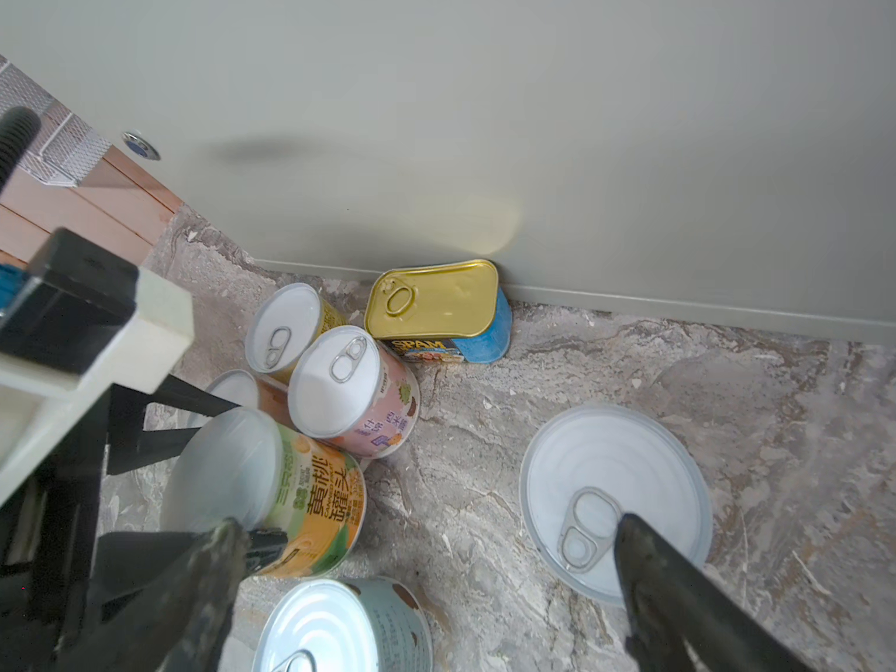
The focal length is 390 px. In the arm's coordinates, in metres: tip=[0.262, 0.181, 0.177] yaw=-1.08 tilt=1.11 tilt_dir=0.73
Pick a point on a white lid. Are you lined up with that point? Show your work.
White lid: pixel (602, 456)
Spot straight below the gripper: (551, 567)
Offset right in the image ≈ 0.041 m
Offset up in the image ≈ 0.037 m
Image right, in the arm's axes = (cos(yaw), sin(yaw)) = (cos(-1.08), sin(-1.08)) = (0.471, -0.882)
Image up, in the arm's axes = (-sin(yaw), cos(yaw)) = (0.882, 0.471)
Move = offset right * image right + offset up * image up = 0.041 * (0.471, -0.882) + 0.037 * (0.882, 0.471) = (0.052, -0.019) m
Goal = tip + move = (0.262, 0.181) + (0.052, -0.019) = (0.314, 0.162) m
Length of the move = sqrt(0.052^2 + (-0.019)^2) = 0.055 m
Lined up (within 0.02 m)? 0.055 >= 0.02, so no
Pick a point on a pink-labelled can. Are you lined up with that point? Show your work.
Pink-labelled can: pixel (353, 388)
Spot straight below the gripper: (551, 567)
Offset right in the image ≈ -0.098 m
Offset up in the image ≈ 0.095 m
Image right, in the arm's axes = (cos(yaw), sin(yaw)) = (cos(-1.08), sin(-1.08)) = (0.471, -0.882)
Image up, in the arm's axes = (-sin(yaw), cos(yaw)) = (0.882, 0.471)
Move = offset right * image right + offset up * image up = -0.098 * (0.471, -0.882) + 0.095 * (0.882, 0.471) = (0.038, 0.131) m
Goal = tip + move = (0.262, 0.181) + (0.038, 0.131) = (0.300, 0.312) m
Length of the move = sqrt(0.038^2 + 0.131^2) = 0.136 m
Lined up (within 0.02 m)? 0.136 >= 0.02, so no
